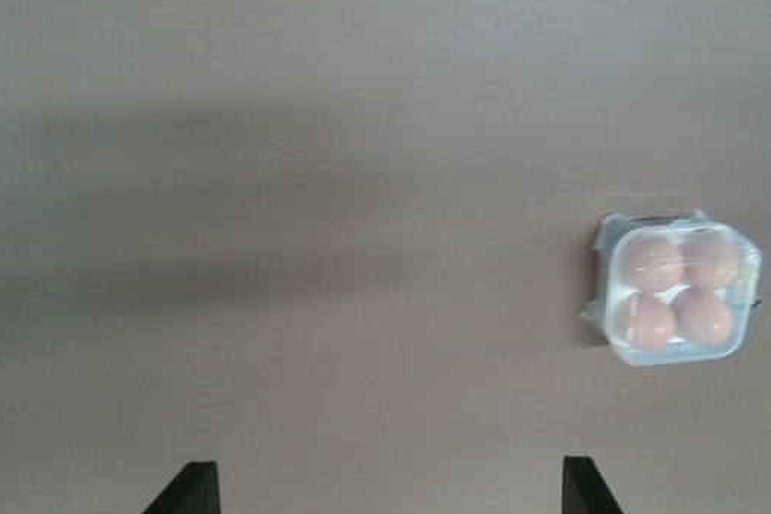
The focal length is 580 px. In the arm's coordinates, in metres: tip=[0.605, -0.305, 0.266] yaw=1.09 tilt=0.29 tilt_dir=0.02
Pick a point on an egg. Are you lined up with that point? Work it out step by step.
Egg: pixel (644, 322)
Spot straight below the gripper: (361, 211)
Gap right in the image ≈ 0.200 m
Gap up in the image ≈ -0.082 m
Image right, in the arm's axes = (cos(yaw), sin(yaw)) = (cos(1.09), sin(1.09)) = (0.462, 0.887)
Image up, in the arm's axes = (-sin(yaw), cos(yaw)) = (-0.887, 0.462)
Move = gap right · image right + gap up · image up = 0.200 · (0.462, 0.887) + (-0.082) · (-0.887, 0.462) = (0.165, 0.140) m
Goal = tip + move = (0.605, -0.305) + (0.165, 0.140) = (0.770, -0.165) m
Length of the move = √(0.165² + 0.140²) = 0.216 m
Lined up (within 0.02 m)? 0.216 ≥ 0.02, so no
